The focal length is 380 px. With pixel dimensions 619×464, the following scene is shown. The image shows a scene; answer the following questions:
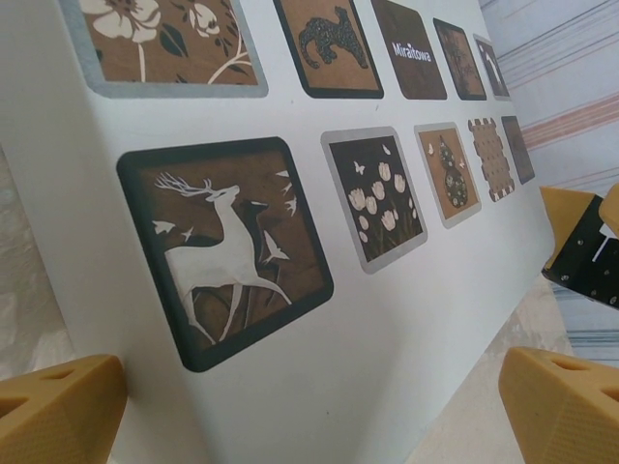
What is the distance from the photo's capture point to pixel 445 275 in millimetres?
138

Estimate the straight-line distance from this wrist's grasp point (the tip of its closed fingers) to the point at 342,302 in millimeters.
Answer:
19

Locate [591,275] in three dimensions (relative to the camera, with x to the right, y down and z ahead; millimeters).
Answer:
(187, 30, 244)

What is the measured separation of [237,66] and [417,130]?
80 mm

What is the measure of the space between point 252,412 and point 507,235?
0.526ft

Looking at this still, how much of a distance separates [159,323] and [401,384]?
2.91 inches

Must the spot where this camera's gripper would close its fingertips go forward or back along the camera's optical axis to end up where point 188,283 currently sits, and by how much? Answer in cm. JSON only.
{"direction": "back", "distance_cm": 2.2}

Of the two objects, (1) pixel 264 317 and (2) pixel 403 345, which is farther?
(2) pixel 403 345

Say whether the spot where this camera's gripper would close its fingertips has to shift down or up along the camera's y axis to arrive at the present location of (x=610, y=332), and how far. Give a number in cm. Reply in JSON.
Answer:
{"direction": "down", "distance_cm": 10.7}

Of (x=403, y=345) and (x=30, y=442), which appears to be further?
(x=403, y=345)

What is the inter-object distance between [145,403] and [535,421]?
3.50 inches

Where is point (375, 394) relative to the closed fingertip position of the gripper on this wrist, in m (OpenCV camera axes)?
(0.018, 0.011, 0.009)

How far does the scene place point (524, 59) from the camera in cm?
50.2

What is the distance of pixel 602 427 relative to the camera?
0.063 m

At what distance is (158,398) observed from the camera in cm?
8.2

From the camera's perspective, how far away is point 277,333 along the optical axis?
0.084 meters

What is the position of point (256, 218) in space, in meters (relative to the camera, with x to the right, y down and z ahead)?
(-0.011, -0.002, 0.086)

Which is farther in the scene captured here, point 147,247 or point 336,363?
point 336,363

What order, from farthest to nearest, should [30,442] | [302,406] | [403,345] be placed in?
[403,345], [302,406], [30,442]

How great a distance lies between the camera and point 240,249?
8.2cm

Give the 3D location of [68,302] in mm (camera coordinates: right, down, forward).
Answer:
(-71, 22, 111)

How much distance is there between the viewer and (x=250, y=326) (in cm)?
8.0

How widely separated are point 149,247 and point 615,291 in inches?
10.58

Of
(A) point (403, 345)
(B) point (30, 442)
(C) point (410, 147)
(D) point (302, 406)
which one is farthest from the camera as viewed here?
(C) point (410, 147)

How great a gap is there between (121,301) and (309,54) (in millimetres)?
84

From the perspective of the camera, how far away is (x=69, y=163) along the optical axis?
8.2 centimetres

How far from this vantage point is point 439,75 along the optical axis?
0.169m
